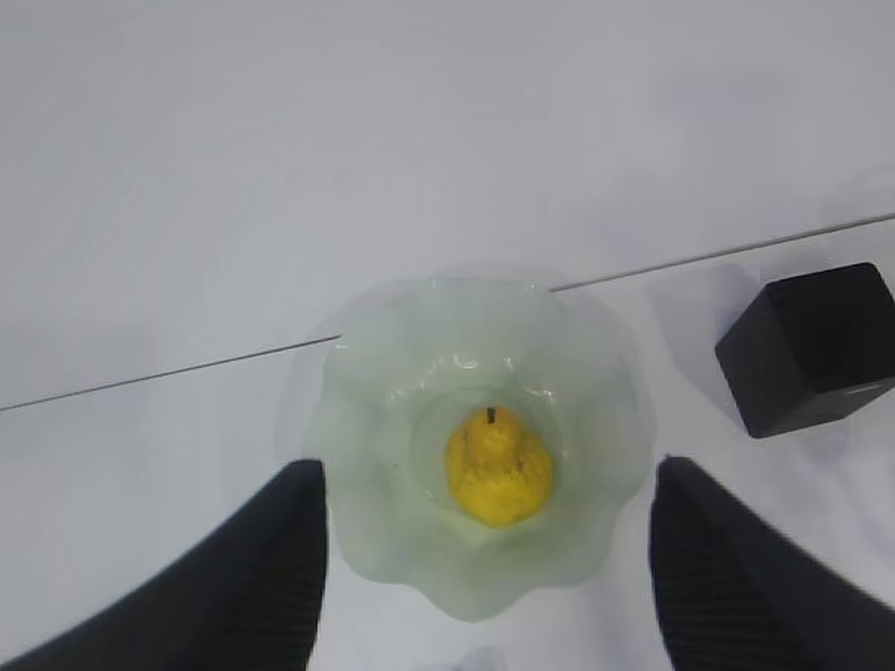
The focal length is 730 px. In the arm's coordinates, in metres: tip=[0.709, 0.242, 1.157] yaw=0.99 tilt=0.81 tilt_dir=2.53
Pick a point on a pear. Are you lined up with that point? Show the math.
Pear: at (500, 465)
Where the gripper would land if lowered straight down: (461, 621)
Offset right in the image ≈ 0.021 m
Offset up in the image ≈ 0.086 m
Image right, in the arm's axes = (cos(yaw), sin(yaw)) = (cos(0.99), sin(0.99)) = (0.549, 0.836)
Image up, in the arm's axes = (-sin(yaw), cos(yaw)) = (-0.836, 0.549)
Move = offset right * image right + offset up * image up = 0.021 * (0.549, 0.836) + 0.086 * (-0.836, 0.549) = (-0.060, 0.065) m
New position = tip + move = (0.709, 0.242) + (-0.060, 0.065) = (0.649, 0.307) m
Distance to move = sqrt((-0.060)^2 + 0.065^2) = 0.088 m
Lined up (within 0.02 m)? 0.088 >= 0.02, so no
